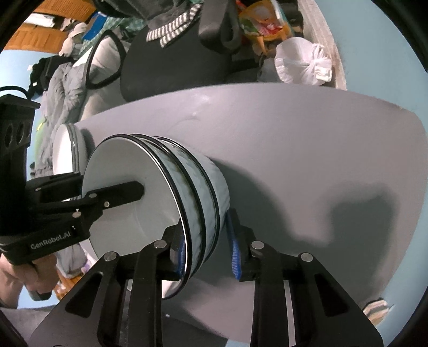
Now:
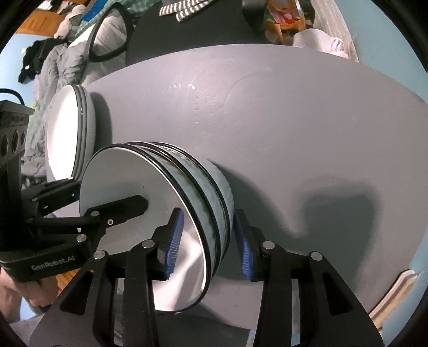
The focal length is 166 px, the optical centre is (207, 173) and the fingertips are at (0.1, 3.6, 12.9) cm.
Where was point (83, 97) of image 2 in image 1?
[74, 134]
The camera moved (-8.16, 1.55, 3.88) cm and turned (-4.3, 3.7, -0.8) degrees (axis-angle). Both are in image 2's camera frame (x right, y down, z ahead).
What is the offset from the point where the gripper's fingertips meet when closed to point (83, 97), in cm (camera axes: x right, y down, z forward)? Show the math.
Match in image 1: (74, 134)
Lens distortion: too large to triangulate
Depth by eye ≈ 16.2 cm
Right of the camera ≈ -16.9 cm
Down from the camera ≈ -10.4 cm
Offset = (right, down, depth) - fingertips = (-16.9, -10.4, 16.2) - (0.1, 3.6, 12.9) = (-17.0, -14.0, 3.3) cm
Is that point where the fingertips would close? no
